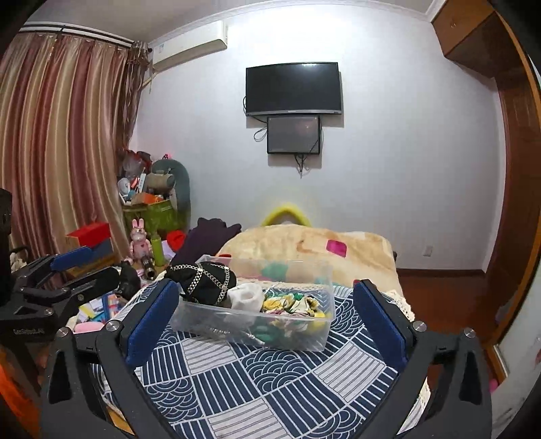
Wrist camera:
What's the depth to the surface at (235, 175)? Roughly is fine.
1.7 m.
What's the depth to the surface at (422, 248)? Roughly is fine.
1.4 m.
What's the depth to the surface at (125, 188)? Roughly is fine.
1.7 m.
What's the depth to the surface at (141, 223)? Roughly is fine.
1.1 m.
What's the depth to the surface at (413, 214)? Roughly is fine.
1.4 m.
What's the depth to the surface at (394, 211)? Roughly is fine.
1.4 m.
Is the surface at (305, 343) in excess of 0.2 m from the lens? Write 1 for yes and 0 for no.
1
